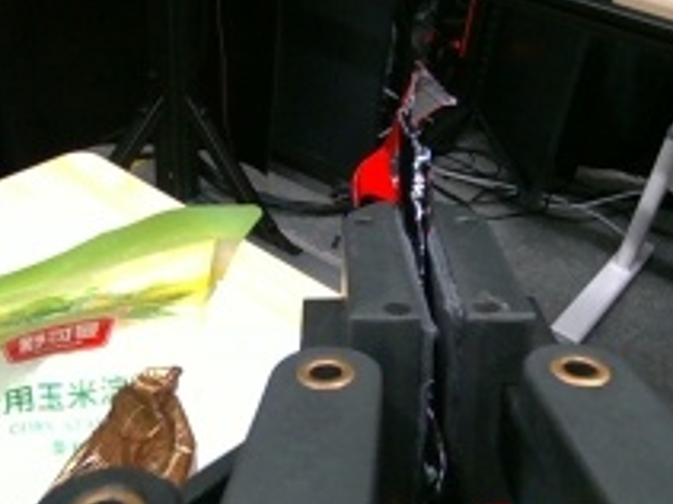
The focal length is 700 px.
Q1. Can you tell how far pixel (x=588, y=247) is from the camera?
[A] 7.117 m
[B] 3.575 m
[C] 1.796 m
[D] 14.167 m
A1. C

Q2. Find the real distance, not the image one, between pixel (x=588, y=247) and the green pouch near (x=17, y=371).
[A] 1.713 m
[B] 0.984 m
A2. A

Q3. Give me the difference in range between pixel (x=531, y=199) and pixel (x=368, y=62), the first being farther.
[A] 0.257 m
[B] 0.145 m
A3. A

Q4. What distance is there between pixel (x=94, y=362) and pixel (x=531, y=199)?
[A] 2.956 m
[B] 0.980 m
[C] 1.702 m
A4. C

